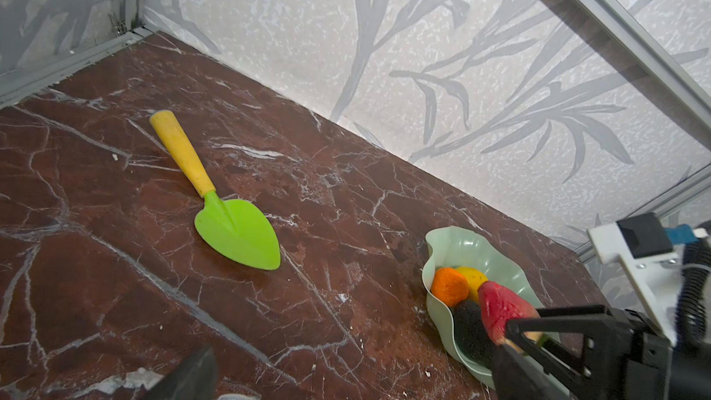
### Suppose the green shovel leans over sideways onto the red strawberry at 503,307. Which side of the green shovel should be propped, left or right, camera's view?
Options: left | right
right

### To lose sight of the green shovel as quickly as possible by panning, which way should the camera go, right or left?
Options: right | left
right

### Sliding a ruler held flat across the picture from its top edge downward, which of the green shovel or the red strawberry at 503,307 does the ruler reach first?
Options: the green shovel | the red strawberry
the green shovel

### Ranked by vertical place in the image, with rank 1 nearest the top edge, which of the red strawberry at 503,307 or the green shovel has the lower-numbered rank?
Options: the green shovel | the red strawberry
the green shovel

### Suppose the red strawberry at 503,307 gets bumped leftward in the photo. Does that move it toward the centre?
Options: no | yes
yes

